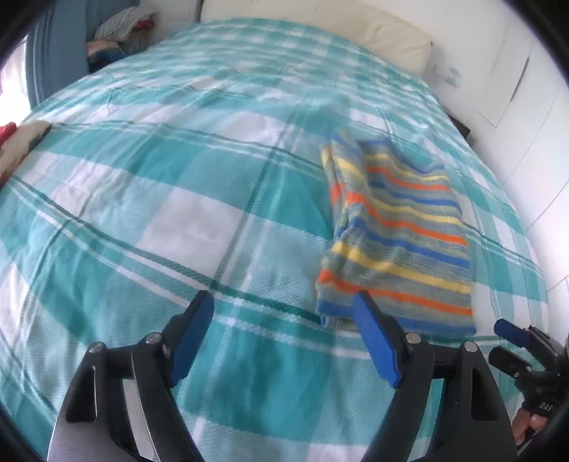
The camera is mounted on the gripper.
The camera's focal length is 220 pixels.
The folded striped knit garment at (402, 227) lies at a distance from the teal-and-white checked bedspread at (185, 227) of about 20 centimetres.
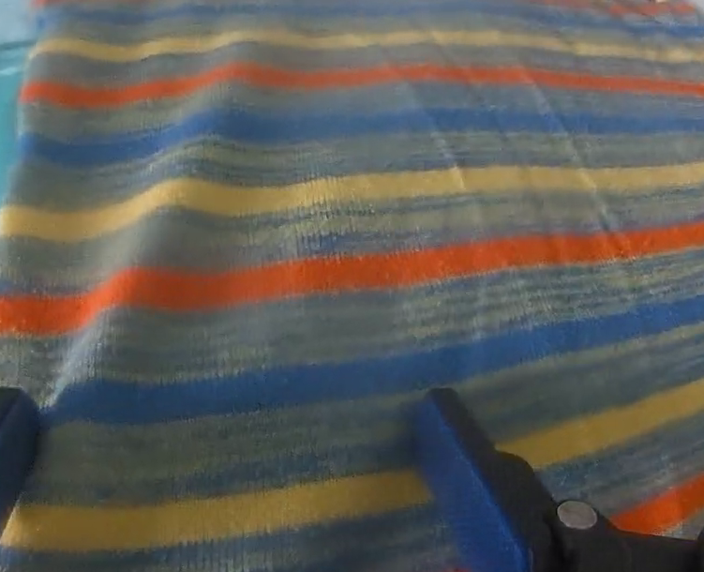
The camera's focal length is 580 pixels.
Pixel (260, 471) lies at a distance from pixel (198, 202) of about 7 centimetres.
